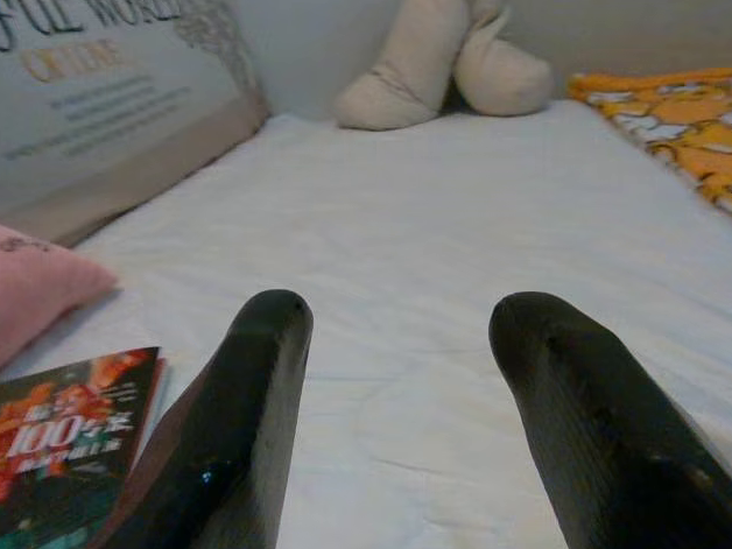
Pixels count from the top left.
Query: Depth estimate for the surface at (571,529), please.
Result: It's about 0.076 metres away.
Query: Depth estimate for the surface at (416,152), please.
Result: It's about 0.844 metres away.
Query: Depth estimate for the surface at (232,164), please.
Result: It's about 0.909 metres away.
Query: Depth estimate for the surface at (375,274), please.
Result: It's about 0.496 metres away.
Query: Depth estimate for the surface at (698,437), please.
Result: It's about 0.061 metres away.
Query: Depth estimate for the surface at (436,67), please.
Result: It's about 0.996 metres away.
